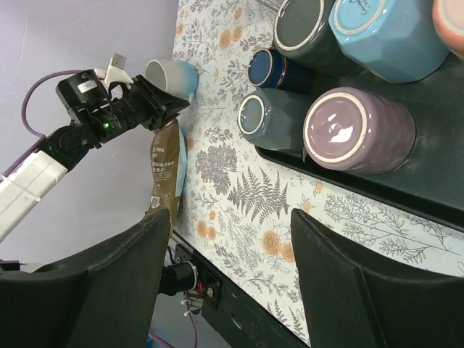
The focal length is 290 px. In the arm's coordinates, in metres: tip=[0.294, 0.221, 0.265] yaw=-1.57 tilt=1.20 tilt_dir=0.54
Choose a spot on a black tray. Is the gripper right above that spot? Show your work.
Black tray: pixel (425, 186)
Going straight down, the gripper lands at: (411, 203)
Error right in the image ≈ 0.008 m
Error up in the image ≈ 0.018 m
Image right, in the arm's axes = (cos(yaw), sin(yaw)) = (cos(-1.57), sin(-1.57)) = (0.001, -1.000)
Image up, in the arm's axes = (-sin(yaw), cos(yaw)) = (1.000, 0.001)
Move = error right × image right + error up × image up = 0.008 × (0.001, -1.000) + 0.018 × (1.000, 0.001) = (0.018, -0.008) m
Goal = tip + move = (0.294, 0.221) + (0.018, -0.008) = (0.312, 0.213) m
Distance to move = √(0.018² + (-0.008)²) = 0.01970 m
Lined up (within 0.02 m)? 0.01970 < 0.02, so yes
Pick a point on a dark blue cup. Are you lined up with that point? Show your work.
Dark blue cup: pixel (271, 70)
Going straight down, the gripper lands at: (411, 203)
Error right in the image ≈ -0.133 m
Error up in the image ≈ 0.167 m
Image right, in the arm's axes = (cos(yaw), sin(yaw)) = (cos(-1.57), sin(-1.57)) = (0.001, -1.000)
Image up, in the arm's axes = (-sin(yaw), cos(yaw)) = (1.000, 0.001)
Move = error right × image right + error up × image up = -0.133 × (0.001, -1.000) + 0.167 × (1.000, 0.001) = (0.167, 0.133) m
Goal = tip + move = (0.294, 0.221) + (0.167, 0.133) = (0.461, 0.354) m
Distance to move = √(0.167² + 0.133²) = 0.213 m
Lined up (within 0.02 m)? 0.213 ≥ 0.02, so no
